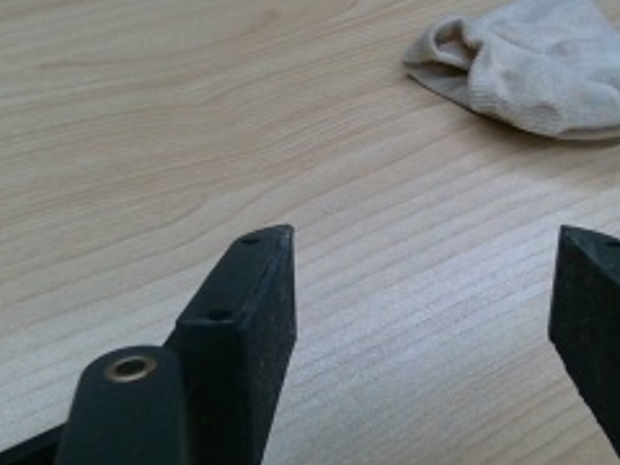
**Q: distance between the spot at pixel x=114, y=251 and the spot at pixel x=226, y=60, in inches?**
3.9 inches

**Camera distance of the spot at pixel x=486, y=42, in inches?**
8.2 inches

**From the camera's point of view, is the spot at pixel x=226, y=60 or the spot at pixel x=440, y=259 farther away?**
the spot at pixel x=226, y=60

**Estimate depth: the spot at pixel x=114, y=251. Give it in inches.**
7.1 inches

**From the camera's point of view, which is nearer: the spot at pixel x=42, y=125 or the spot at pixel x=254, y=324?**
the spot at pixel x=254, y=324

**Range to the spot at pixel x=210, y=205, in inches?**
7.5 inches

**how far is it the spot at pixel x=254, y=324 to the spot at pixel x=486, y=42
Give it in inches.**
6.8 inches

